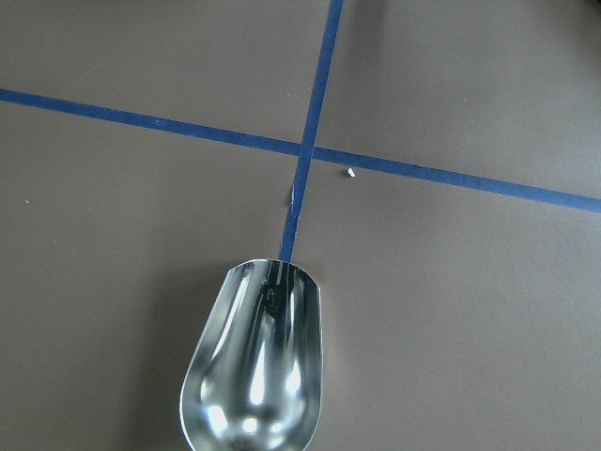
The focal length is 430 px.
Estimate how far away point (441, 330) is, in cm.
33.6
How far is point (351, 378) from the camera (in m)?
0.337
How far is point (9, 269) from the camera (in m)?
0.350
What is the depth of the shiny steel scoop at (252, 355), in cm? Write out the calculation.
Actual span: about 9.2 cm
Edge pixels: (193, 355), (321, 355)
Span in pixels = 321 - 193 = 128 px
Distance = focal length * actual span / span in pixels = 430 * 9.2 / 128 = 30.9 cm
